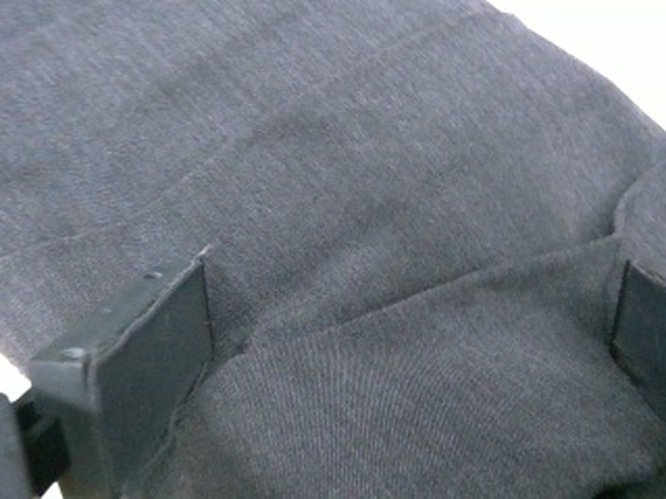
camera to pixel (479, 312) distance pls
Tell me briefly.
Somewhere near 9.9 cm.
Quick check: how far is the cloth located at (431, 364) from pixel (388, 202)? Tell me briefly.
Best guess: 4.2 cm.
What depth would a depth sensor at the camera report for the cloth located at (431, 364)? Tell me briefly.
Somewhere near 9.4 cm.
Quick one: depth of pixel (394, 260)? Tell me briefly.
Around 10.6 cm.
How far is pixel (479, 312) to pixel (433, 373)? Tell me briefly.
Straight line: 1.8 cm.
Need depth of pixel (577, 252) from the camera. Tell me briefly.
About 10.4 cm from the camera.
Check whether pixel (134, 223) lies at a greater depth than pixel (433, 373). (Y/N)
Y
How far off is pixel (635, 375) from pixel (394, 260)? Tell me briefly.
It's about 5.6 cm.
